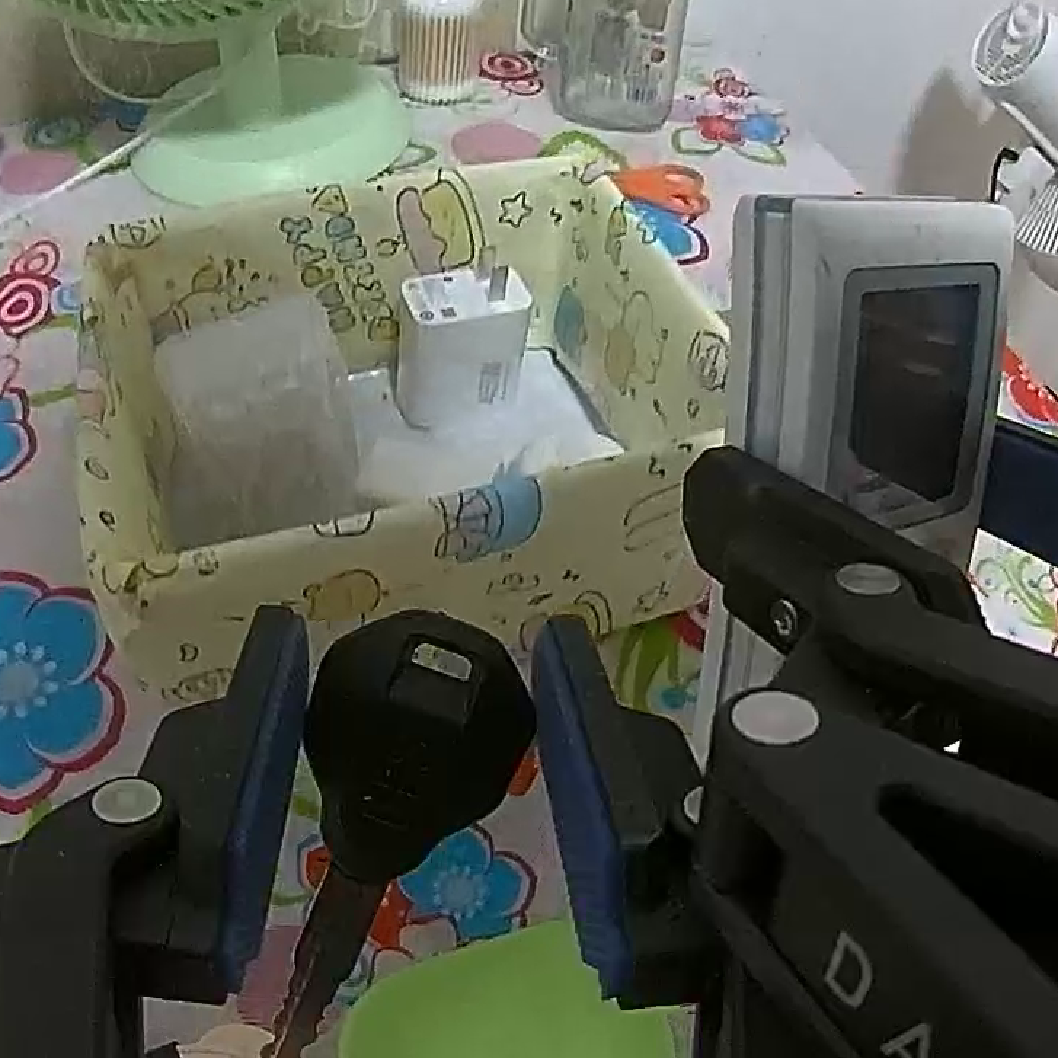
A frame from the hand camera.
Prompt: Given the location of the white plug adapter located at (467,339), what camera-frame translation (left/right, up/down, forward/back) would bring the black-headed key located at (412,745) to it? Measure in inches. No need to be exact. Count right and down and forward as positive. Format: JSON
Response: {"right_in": 1, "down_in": -3, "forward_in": 9}

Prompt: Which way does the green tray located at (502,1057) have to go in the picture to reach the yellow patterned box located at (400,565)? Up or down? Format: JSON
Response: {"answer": "up"}

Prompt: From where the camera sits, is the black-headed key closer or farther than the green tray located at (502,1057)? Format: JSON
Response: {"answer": "closer"}

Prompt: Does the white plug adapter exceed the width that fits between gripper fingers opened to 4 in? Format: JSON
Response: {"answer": false}

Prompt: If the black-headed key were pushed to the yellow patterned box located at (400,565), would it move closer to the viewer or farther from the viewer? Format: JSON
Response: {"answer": "farther"}

